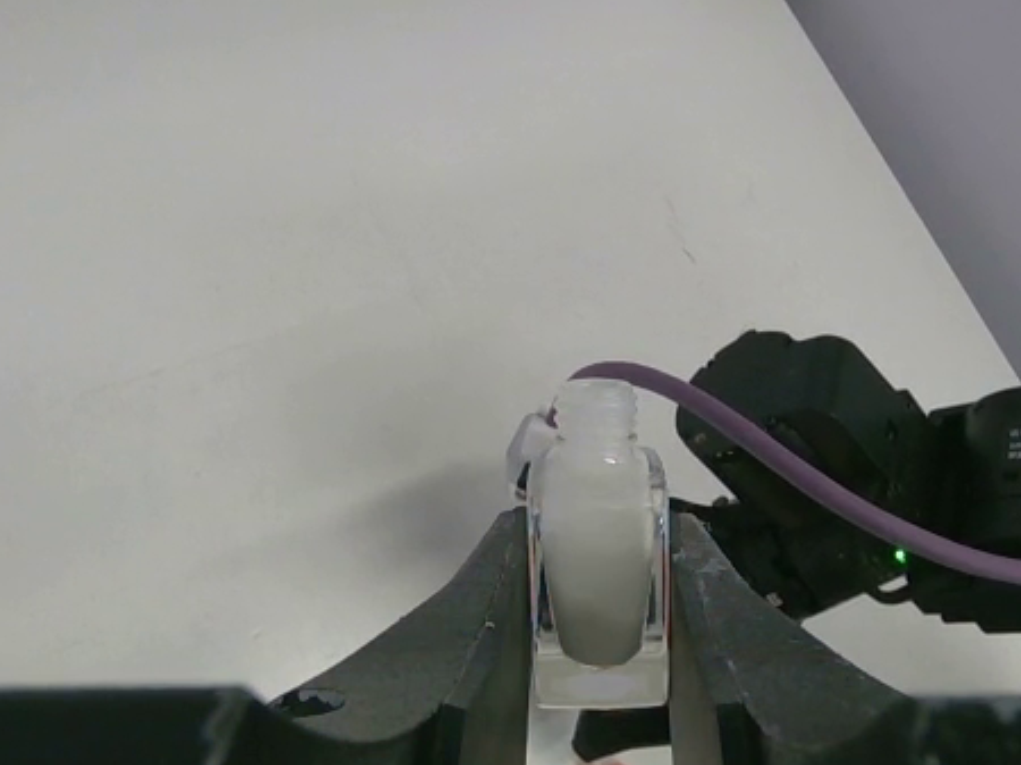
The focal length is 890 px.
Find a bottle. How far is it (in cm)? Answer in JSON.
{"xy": [595, 491], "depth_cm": 12.3}
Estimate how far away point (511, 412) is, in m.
0.530
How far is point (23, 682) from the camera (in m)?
0.368
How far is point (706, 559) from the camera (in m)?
0.122
